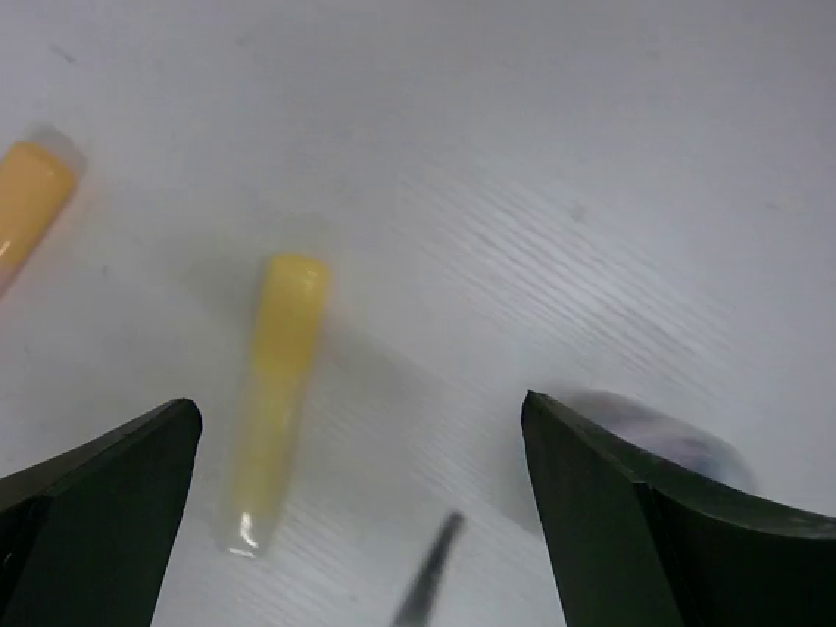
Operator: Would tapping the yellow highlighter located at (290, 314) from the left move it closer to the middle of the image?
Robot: yes
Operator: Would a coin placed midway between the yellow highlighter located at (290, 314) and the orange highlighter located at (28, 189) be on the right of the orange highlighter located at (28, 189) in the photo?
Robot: yes
